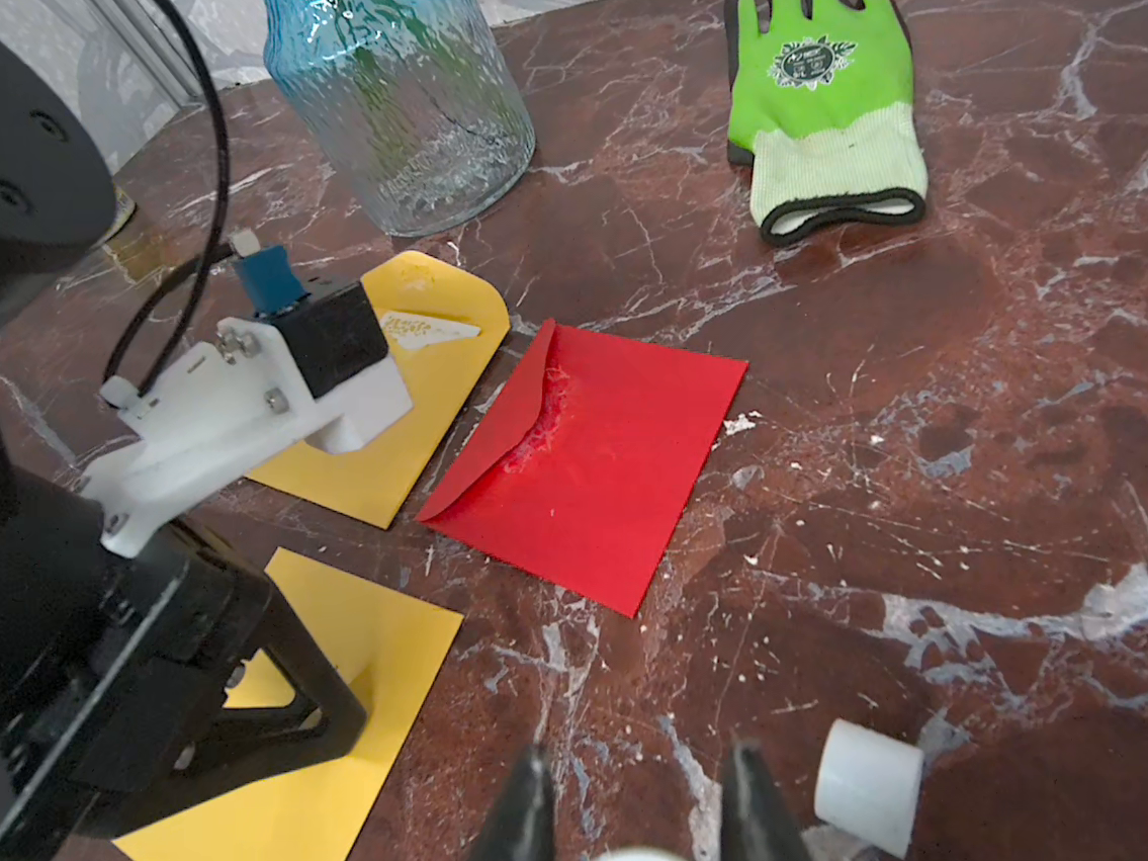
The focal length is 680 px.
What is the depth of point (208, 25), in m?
0.74
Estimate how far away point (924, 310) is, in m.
0.28
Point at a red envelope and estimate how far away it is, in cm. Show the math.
Pixel: (564, 491)
Edges: (525, 569), (629, 340)
Size in pixels = √((629 − 525)² + (569 − 340)²) = 252 px
Real size ≈ 10.8 cm
Depth = focal length × real size / size in pixels = 680 × 10.8 / 252 = 29.1 cm
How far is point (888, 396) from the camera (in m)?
0.26
